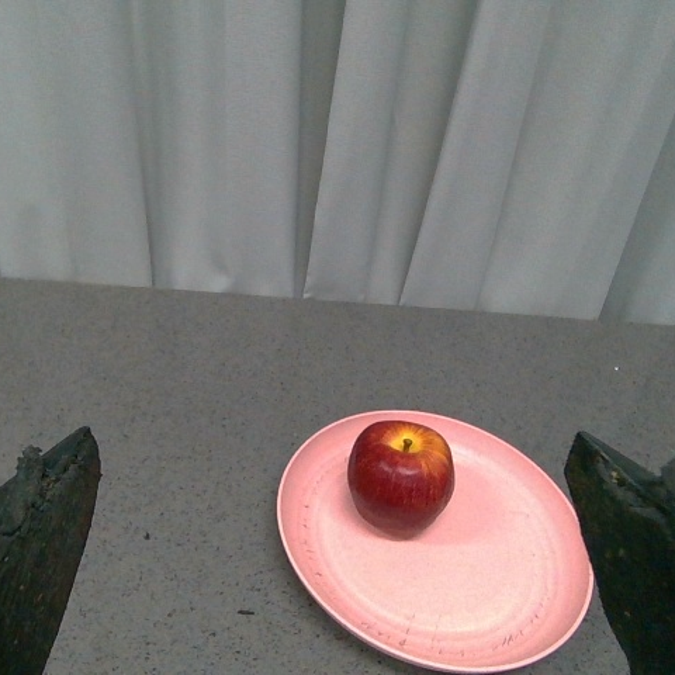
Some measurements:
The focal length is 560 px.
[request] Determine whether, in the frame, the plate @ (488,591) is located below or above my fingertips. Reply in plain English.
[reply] In the frame, the plate @ (488,591) is below the fingertips.
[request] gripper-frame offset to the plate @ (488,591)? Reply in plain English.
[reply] 13.8 cm right, 27.5 cm down and 17.2 cm forward, gripper frame.
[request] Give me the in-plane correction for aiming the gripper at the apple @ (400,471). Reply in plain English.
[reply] Roughly 7.6 cm right and 20.5 cm down.
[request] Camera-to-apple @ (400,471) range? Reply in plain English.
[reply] I'd estimate 39.2 cm.
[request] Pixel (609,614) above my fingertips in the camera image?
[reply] No.
